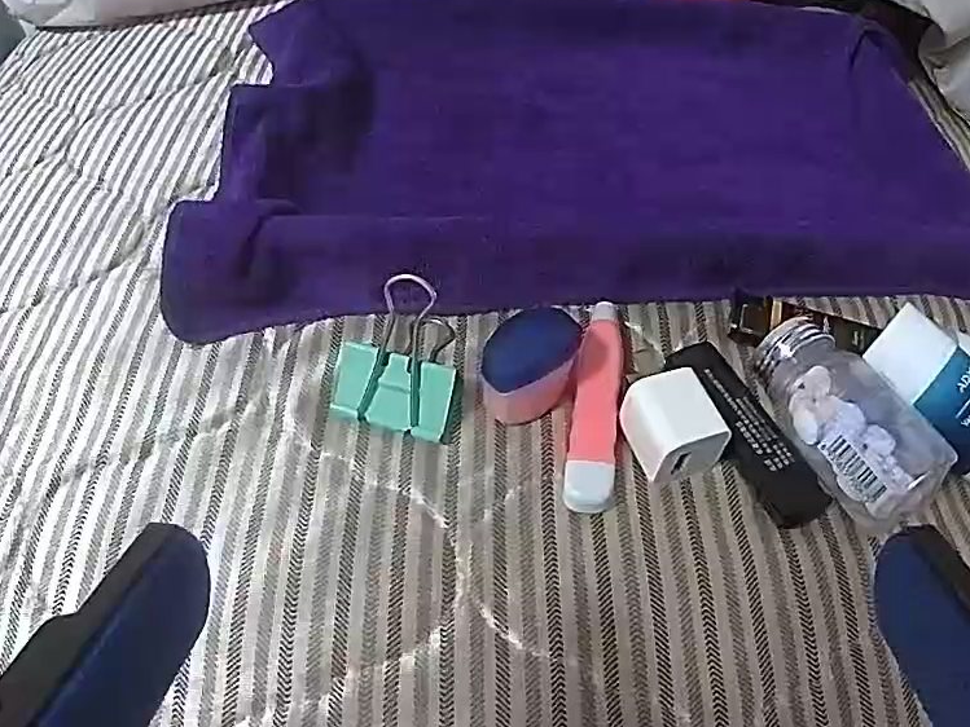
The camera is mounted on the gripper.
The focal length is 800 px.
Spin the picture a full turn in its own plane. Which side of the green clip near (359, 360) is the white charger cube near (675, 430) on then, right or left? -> Right
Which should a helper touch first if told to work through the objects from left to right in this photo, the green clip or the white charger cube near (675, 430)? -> The green clip
